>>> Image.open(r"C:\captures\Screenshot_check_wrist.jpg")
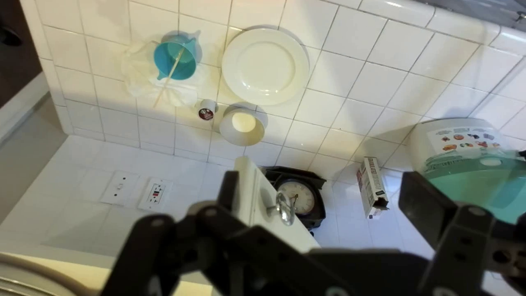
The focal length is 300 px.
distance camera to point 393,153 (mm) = 925
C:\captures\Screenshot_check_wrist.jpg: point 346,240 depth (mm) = 922
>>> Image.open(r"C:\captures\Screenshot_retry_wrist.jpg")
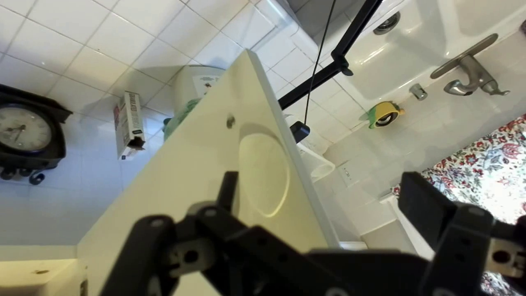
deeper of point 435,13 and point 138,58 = point 435,13
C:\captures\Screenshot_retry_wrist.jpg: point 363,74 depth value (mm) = 1131
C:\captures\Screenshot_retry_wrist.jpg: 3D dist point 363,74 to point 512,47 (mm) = 580
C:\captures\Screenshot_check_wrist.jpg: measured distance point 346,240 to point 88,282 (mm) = 688
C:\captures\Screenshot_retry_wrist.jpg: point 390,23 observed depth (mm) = 1057
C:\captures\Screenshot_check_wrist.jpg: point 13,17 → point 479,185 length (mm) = 2427
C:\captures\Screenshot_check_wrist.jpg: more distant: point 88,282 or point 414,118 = point 414,118
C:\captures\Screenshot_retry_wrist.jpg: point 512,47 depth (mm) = 1149
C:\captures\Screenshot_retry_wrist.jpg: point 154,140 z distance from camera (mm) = 1023
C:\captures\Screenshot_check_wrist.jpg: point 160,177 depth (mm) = 927
